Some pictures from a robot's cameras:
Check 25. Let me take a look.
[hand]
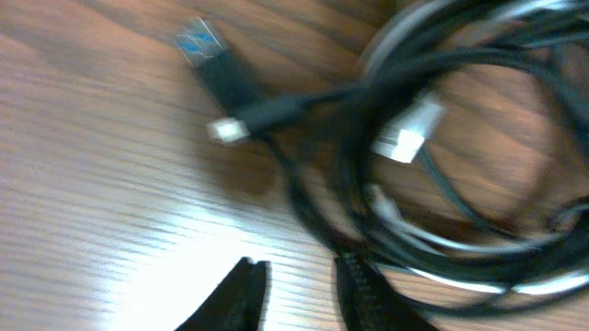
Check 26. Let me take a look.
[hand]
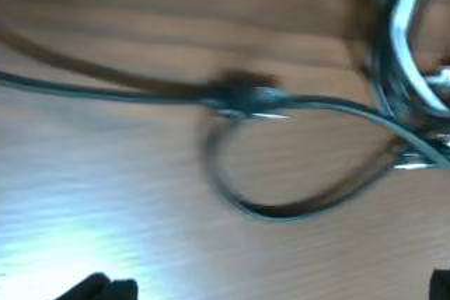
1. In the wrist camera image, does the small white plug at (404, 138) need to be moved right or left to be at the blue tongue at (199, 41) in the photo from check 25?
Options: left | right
left
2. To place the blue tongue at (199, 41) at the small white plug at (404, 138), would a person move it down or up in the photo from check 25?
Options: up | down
down
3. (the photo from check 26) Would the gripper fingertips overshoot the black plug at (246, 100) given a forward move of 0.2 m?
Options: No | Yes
Yes
